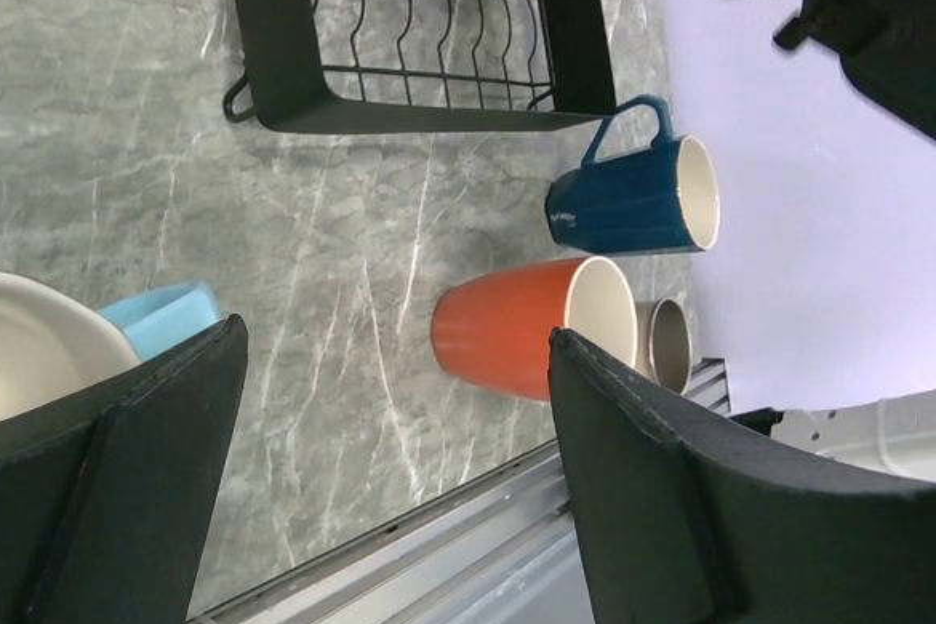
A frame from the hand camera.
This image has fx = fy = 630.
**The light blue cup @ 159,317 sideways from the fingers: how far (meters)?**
Left: 0.064 meters.

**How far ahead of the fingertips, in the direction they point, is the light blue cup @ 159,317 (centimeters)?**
1.2 centimeters.

